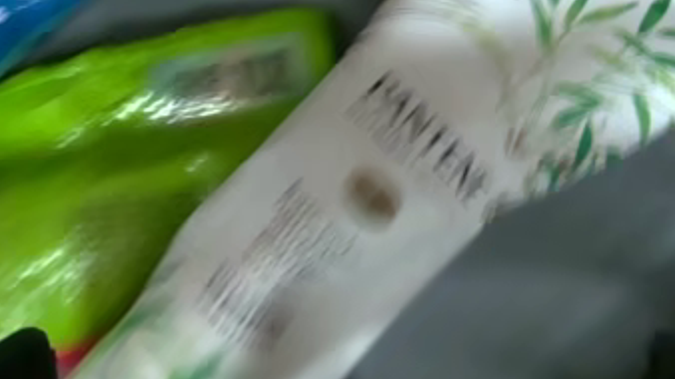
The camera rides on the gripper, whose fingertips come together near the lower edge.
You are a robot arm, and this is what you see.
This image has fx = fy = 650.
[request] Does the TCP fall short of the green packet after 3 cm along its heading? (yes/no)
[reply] yes
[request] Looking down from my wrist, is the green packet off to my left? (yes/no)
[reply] yes
